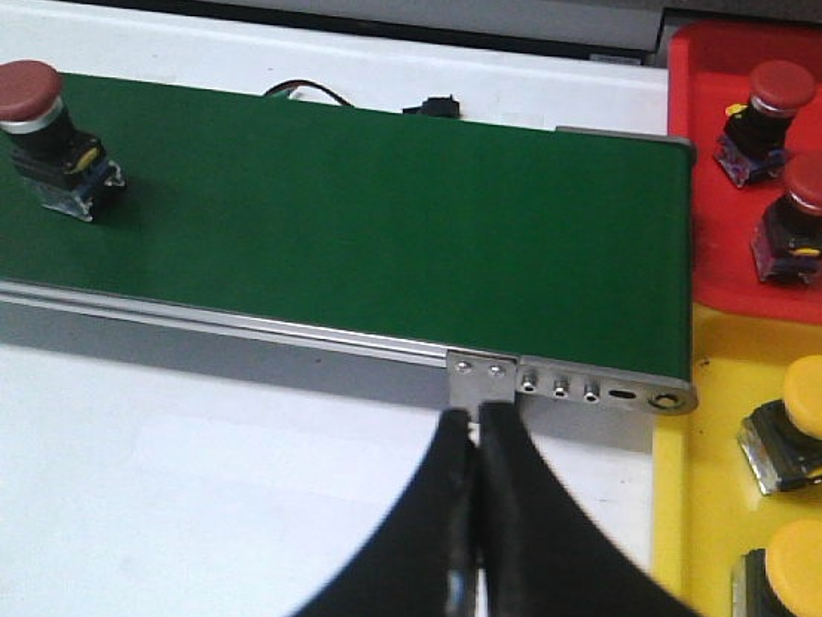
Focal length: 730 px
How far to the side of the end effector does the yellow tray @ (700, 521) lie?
That's 4.1 in to the right.

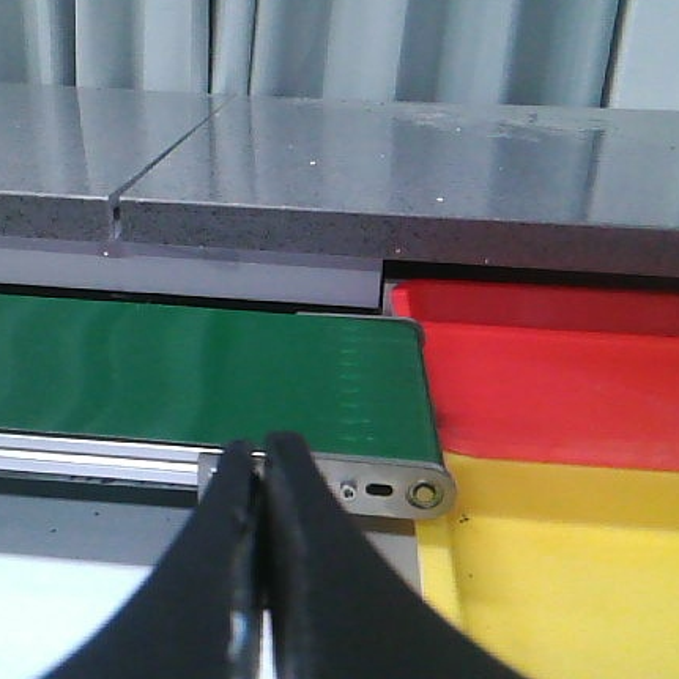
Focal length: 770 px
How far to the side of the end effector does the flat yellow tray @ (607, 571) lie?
That's 6.4 in to the right.

